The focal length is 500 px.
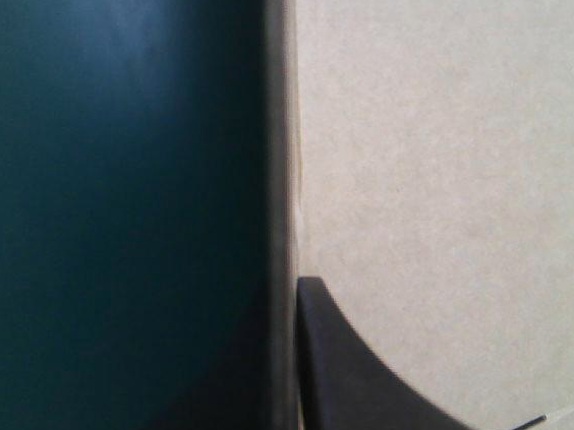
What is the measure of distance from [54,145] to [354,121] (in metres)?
0.100

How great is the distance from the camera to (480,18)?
0.184m

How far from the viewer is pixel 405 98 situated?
0.598 ft

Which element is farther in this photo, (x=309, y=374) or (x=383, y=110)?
(x=383, y=110)

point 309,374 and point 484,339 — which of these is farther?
point 484,339

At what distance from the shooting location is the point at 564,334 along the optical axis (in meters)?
0.229

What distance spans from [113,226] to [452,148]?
0.127 meters

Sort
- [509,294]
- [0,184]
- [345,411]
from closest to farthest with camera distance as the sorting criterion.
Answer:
1. [345,411]
2. [0,184]
3. [509,294]

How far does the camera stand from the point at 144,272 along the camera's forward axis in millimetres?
172

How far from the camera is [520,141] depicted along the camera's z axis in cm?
20.1

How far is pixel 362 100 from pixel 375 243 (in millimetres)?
56

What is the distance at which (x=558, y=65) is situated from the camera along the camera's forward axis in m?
0.195

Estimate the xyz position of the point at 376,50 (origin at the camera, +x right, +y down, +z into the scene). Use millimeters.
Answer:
(31, -58, 175)

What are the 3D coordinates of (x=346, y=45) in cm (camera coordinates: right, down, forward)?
(2.1, -5.9, 17.1)

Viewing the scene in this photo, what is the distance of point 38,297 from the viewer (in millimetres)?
167

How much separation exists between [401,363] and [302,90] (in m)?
0.119

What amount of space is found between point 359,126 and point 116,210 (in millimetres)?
89

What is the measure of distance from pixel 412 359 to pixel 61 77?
16.9cm

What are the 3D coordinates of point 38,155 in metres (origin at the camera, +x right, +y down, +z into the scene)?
(-0.076, -0.019, 0.155)

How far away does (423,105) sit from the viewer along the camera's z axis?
18.5cm

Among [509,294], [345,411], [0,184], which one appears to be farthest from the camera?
[509,294]

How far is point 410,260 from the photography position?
20.2 cm
